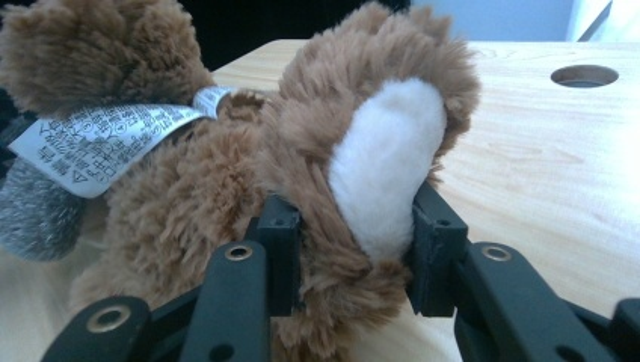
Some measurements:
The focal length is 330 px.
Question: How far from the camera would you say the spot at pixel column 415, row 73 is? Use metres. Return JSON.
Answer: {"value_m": 0.081}

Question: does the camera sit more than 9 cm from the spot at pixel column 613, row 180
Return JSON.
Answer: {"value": true}

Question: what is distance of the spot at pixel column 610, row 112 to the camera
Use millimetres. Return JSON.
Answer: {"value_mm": 256}

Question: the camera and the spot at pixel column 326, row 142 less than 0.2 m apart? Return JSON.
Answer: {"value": true}

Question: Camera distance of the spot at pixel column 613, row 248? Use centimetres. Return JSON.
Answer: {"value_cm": 17.2}

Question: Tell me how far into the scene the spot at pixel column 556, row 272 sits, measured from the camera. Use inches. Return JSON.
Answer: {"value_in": 6.7}

